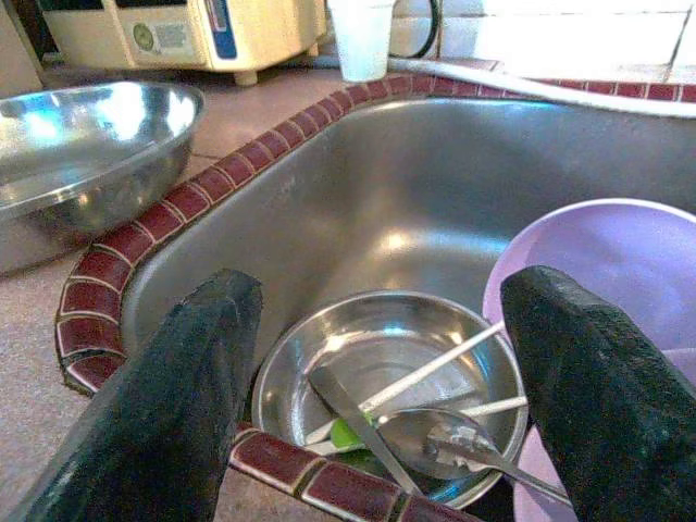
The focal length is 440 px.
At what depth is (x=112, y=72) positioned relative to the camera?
400mm

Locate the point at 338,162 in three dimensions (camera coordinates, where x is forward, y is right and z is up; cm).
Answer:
(33.1, -0.6, 7.0)

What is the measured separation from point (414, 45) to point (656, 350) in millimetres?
398

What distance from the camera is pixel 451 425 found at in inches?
9.69

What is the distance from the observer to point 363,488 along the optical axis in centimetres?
10.0

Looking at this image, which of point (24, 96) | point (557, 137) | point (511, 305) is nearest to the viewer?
point (511, 305)

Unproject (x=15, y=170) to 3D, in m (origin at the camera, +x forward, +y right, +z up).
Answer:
(0.241, -0.183, 0.047)

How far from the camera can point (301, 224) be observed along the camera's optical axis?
0.984 feet

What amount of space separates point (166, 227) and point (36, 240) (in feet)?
0.168

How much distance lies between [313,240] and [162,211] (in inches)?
5.15

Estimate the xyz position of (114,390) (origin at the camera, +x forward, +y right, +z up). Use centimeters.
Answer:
(6.0, -3.2, -1.9)

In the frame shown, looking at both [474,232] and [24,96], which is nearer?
[24,96]

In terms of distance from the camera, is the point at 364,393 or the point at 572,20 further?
the point at 572,20

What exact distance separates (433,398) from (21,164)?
0.906 feet

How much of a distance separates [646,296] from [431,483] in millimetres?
159

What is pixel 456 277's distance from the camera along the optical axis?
0.362 m

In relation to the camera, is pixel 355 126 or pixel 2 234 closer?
pixel 2 234

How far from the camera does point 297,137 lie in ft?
0.944

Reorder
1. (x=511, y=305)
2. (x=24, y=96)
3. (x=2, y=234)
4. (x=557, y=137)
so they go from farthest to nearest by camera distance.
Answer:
(x=557, y=137), (x=24, y=96), (x=2, y=234), (x=511, y=305)

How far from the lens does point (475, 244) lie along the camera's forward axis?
37.4 cm

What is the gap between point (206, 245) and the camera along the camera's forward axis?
0.719ft

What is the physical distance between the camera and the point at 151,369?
0.063m

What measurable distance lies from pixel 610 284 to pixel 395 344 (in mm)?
139
